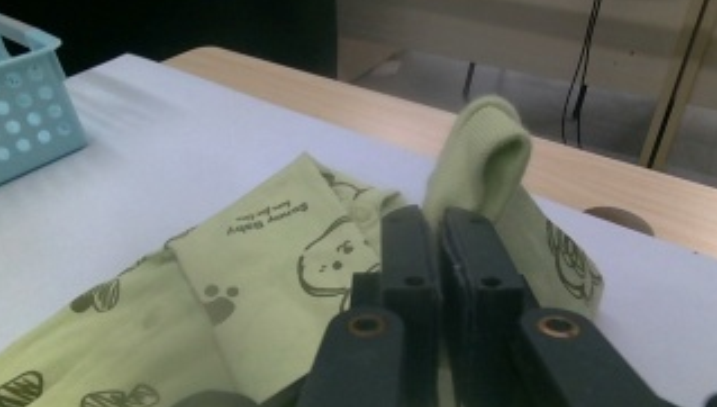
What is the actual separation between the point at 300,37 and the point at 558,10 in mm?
671

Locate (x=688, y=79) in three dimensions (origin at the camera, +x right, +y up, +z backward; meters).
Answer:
(0.812, 0.304, -1.151)

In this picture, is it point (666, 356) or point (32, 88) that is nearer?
point (666, 356)

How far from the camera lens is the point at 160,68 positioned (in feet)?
1.755

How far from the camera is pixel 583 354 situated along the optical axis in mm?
60

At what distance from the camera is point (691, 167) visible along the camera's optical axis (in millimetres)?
1362

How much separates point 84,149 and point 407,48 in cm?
132.7

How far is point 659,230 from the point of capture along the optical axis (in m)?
0.306

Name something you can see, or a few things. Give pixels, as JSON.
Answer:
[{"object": "sleeve", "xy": [491, 169]}]

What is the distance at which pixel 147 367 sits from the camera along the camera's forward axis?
23.0cm

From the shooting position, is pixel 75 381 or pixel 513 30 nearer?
pixel 75 381

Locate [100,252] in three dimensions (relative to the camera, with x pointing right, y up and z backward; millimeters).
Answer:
(-159, -31, -310)

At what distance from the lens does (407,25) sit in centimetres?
154.9

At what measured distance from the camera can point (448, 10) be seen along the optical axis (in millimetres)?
1431

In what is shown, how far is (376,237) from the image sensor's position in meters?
0.279

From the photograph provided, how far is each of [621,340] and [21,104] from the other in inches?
16.46

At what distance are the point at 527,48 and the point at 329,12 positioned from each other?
554mm

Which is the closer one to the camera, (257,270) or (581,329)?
(581,329)
